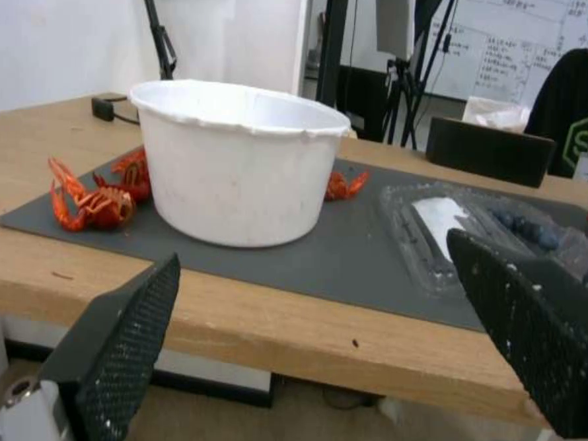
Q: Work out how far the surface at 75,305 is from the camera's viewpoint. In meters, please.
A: around 0.224 m
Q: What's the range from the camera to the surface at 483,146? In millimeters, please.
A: around 698 mm
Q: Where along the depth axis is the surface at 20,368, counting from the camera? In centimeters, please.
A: around 112.7 cm
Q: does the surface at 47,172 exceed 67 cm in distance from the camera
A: no
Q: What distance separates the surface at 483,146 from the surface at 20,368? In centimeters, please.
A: around 155.8 cm
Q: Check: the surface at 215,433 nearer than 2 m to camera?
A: yes
